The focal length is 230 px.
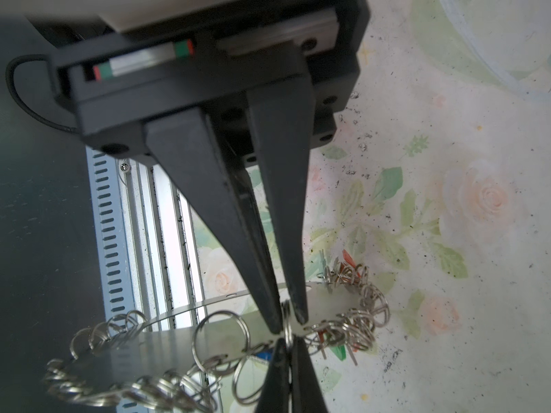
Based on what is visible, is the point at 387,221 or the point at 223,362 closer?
the point at 223,362

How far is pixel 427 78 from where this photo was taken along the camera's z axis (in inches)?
12.11

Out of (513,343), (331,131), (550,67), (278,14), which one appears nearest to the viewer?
(278,14)

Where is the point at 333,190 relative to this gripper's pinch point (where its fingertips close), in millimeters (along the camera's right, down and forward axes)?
(71, -73, 207)

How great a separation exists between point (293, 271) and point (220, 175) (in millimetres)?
39

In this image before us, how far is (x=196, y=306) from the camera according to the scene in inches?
11.61

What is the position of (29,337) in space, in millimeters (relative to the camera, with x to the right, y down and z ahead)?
(-316, 158, 312)

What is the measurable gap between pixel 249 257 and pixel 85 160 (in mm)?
372

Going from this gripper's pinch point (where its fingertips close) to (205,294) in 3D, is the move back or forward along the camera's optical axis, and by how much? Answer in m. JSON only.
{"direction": "forward", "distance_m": 0.206}

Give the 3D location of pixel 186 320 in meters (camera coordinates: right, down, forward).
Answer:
(-0.111, 0.137, 0.295)

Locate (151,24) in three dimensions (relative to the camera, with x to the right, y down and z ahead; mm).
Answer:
(-35, -49, 72)

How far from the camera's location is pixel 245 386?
27.4 centimetres

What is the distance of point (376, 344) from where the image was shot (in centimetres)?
26.4

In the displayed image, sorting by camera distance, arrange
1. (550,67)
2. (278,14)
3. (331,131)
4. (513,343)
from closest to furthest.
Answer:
(278,14) < (331,131) < (513,343) < (550,67)

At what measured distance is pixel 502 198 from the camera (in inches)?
10.78

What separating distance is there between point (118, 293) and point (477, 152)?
494 millimetres

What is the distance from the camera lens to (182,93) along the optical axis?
7.1 cm

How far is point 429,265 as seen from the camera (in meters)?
0.27

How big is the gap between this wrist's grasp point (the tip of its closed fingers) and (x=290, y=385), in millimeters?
21

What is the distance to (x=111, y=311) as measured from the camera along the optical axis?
30.6 cm

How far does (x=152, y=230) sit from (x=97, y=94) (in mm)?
275

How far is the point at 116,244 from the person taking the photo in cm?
31.9

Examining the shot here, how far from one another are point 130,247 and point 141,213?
0.147 feet

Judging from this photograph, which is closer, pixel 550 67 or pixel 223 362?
pixel 223 362

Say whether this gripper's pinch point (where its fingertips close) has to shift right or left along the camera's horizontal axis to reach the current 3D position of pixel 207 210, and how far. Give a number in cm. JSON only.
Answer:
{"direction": "left", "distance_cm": 2.7}

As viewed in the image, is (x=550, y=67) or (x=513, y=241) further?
(x=550, y=67)
